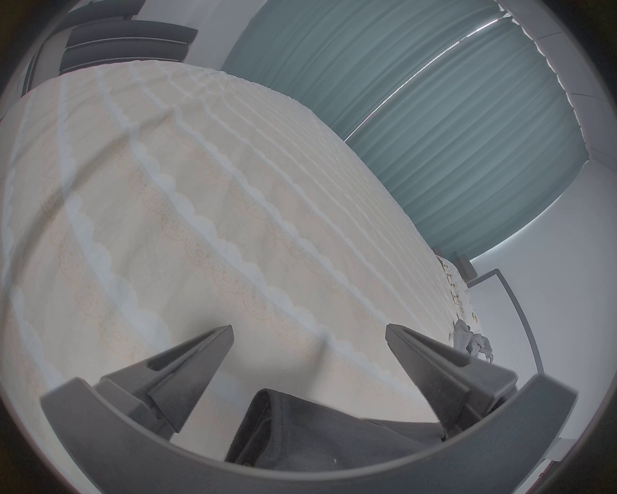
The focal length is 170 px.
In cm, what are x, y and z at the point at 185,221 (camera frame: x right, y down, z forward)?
(-9.7, -2.0, 11.3)

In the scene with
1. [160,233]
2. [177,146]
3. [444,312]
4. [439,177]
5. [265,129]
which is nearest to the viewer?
[160,233]

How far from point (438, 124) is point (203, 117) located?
162.0cm

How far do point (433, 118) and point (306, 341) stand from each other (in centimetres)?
169.0

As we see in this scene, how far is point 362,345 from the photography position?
16.8 centimetres

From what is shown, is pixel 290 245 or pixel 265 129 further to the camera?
pixel 265 129

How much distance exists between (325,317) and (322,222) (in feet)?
0.438

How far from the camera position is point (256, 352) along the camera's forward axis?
0.332ft

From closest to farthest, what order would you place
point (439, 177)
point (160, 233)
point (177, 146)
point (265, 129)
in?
point (160, 233)
point (177, 146)
point (265, 129)
point (439, 177)

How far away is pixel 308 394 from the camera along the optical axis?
0.338 ft

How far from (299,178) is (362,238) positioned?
0.158 m

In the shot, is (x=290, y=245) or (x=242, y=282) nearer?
(x=242, y=282)

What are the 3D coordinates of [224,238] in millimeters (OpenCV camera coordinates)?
(-70, -7, 130)

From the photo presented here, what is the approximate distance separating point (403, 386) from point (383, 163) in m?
1.479

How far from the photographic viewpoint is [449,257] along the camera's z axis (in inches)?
56.16

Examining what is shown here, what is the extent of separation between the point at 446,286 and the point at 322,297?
1.048 metres

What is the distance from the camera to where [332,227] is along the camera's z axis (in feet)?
0.825

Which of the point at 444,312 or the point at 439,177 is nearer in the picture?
the point at 444,312

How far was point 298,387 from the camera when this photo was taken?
4.03 inches

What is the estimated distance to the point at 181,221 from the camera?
0.110 meters

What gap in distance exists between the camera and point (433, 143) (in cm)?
101.7

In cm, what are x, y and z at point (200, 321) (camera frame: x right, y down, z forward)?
(-6.9, 4.7, 8.9)

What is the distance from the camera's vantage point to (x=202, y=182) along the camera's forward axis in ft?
0.460
